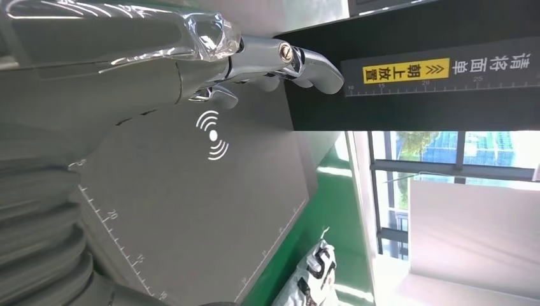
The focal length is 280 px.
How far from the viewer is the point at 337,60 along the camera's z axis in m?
0.30
